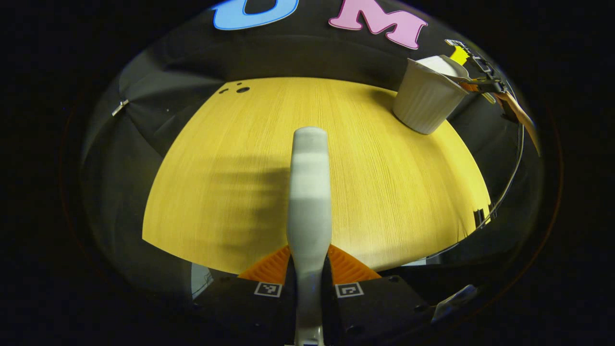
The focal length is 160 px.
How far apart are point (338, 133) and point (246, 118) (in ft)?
0.828

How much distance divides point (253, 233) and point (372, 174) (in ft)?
0.850

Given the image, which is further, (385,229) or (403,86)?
(403,86)

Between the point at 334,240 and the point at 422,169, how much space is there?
0.299m

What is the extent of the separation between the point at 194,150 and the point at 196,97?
468mm

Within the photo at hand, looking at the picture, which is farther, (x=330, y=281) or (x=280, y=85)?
(x=280, y=85)

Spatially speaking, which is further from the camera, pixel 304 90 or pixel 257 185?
pixel 304 90

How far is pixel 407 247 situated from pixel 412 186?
0.499ft

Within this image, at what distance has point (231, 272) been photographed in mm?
183

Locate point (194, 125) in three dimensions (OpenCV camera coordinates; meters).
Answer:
(-0.351, -0.177, 0.360)

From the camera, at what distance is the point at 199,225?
0.219 m

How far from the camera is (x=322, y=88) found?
19.06 inches

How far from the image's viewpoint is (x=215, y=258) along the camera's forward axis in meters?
0.192

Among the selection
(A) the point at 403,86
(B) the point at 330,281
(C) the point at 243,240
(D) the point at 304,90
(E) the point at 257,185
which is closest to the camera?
(B) the point at 330,281

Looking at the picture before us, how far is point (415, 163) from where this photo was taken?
0.321 meters

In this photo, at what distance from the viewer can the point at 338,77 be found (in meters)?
0.522

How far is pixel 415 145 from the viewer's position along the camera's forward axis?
35.7 centimetres

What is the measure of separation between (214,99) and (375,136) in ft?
1.918

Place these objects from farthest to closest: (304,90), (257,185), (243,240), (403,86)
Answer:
(304,90) → (403,86) → (257,185) → (243,240)

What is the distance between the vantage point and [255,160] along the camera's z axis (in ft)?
0.980

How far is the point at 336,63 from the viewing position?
1.468 ft

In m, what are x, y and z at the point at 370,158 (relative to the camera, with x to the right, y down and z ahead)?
(0.139, -0.042, 0.318)

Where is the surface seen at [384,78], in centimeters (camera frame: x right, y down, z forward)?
(33.7, -48.5, 47.9)
